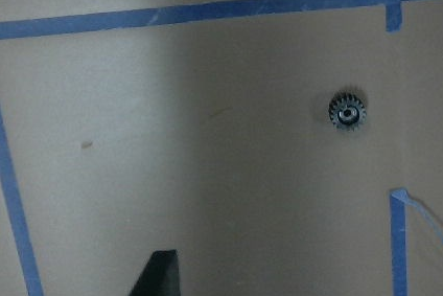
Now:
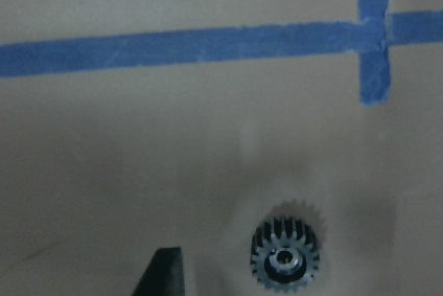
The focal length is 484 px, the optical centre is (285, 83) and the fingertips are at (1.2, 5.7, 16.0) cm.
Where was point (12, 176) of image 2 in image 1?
[206, 72]
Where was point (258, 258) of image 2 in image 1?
[334, 112]
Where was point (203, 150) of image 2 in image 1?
[304, 57]
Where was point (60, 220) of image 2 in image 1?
[229, 96]
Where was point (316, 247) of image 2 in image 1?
[364, 107]
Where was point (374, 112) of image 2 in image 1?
[393, 37]
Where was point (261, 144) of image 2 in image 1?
[335, 53]
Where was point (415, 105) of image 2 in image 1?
[414, 32]
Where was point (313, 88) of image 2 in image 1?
[362, 24]
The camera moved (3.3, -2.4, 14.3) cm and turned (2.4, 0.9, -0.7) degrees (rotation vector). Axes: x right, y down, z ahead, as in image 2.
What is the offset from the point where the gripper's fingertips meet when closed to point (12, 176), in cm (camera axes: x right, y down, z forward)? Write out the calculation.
Match in image 1: (206, 72)
Lens distortion: small
Without the rotation = (206, 72) rotated by (-2.4, -0.9, 0.7) degrees = (198, 91)
Parallax in x = 198 − 12 = 186 px
Pixels from centre = 198 − 285 = -87 px
Depth = (focal length × move right − pixels from centre × move ahead) / parallax = (484 × 3.3 − (-87) × 14.3) / 186 = (1597.2 − (-1244.1)) / 186 = 2841.3 / 186 = 15.3 cm
Right of the camera = (x − centre x) × depth / focal length = (12 − 285) × 15.3 / 484 = -8.6 cm
Down from the camera = (y − centre y) × depth / focal length = (176 − 83) × 15.3 / 484 = 2.9 cm
Offset = (right, down, depth) − fingertips = (-8.6, 2.9, 15.3) − (1.2, 5.7, 16.0) = (-9.8, -2.8, -0.7) cm
Between the fingers? no
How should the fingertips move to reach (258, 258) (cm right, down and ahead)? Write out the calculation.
Match in image 1: (334, 112)
Lens distortion: small
Without the rotation = (334, 112) rotated by (-2.4, -0.9, 0.7) degrees = (326, 133)
Parallax in y = 133 − 258 = -125 px
Pixels from centre = 133 − 83 = 50 px
Depth = (focal length × move down − pixels from centre × move ahead) / parallax = (484 × (-2.4) − 50 × 14.3) / (-125) = (-1161.6 − 715) / (-125) = -1876.6 / (-125) = 15.0 cm
Right of the camera = (x − centre x) × depth / focal length = (258 − 285) × 15.0 / 484 = -0.8 cm
Down from the camera = (y − centre y) × depth / focal length = (258 − 83) × 15.0 / 484 = 5.4 cm
Offset = (right, down, depth) − fingertips = (-0.8, 5.4, 15.0) − (1.2, 5.7, 16.0) = (-2.0, -0.3, -1.0) cm
Between the fingers? maybe
